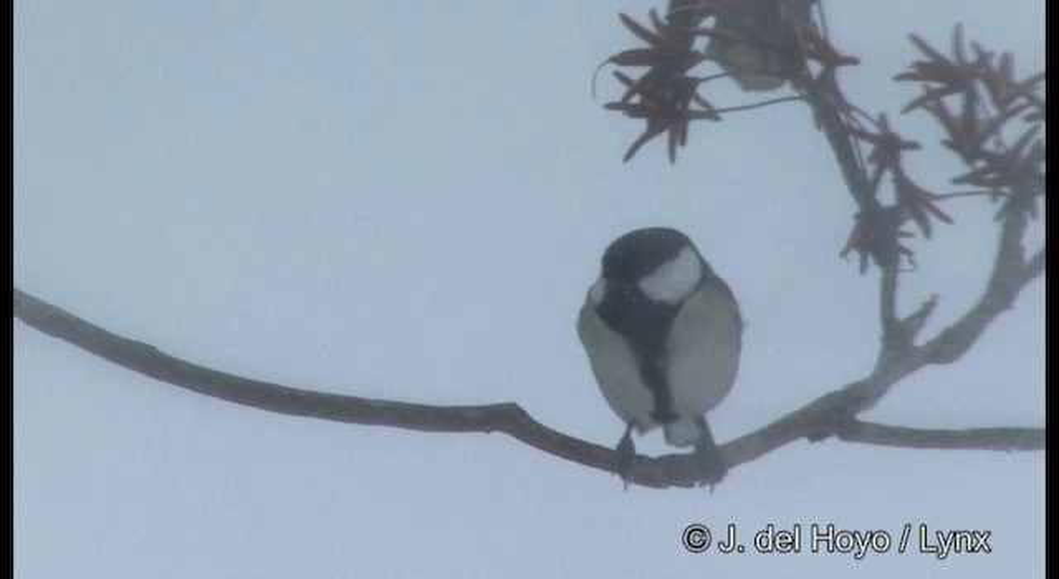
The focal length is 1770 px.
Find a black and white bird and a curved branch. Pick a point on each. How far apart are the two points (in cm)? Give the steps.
Black and white bird: pixel (661, 341), depth ≈ 74.4 cm
Curved branch: pixel (493, 412), depth ≈ 68.4 cm
Difference across the image ≈ 7.4 cm
Depth difference = 74.4 − 68.4 = 6.0 cm
Total distance = √(difference across the image² + depth difference²) = √(7.4² + 6.0²) = 9.5 cm
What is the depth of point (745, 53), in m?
0.66
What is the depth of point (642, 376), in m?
0.75
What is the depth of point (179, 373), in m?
0.65
